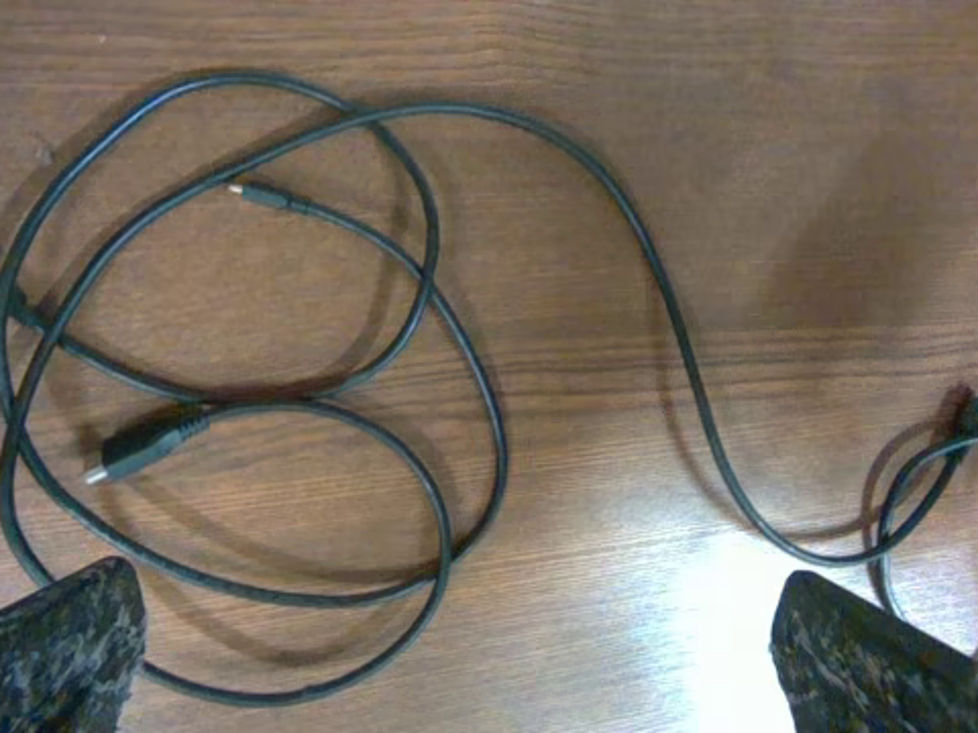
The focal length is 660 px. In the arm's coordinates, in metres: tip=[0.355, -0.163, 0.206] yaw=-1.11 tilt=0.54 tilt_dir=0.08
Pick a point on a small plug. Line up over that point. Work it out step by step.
Small plug: pixel (147, 440)
Where the gripper would land: (369, 459)
Offset right in the image ≈ -0.093 m
Offset up in the image ≈ 0.010 m
Image right, in the arm's axes = (cos(yaw), sin(yaw)) = (cos(-1.11), sin(-1.11)) = (0.445, -0.896)
Image up, in the arm's axes = (-sin(yaw), cos(yaw)) = (0.896, 0.445)
Move = offset right × image right + offset up × image up = -0.093 × (0.445, -0.896) + 0.010 × (0.896, 0.445) = (-0.032, 0.088) m
New position = tip + move = (0.355, -0.163) + (-0.032, 0.088) = (0.323, -0.075) m
Length of the move = √((-0.032)² + 0.088²) = 0.094 m
Lined up before moving (within 0.02 m)? 0.094 ≥ 0.02, so no
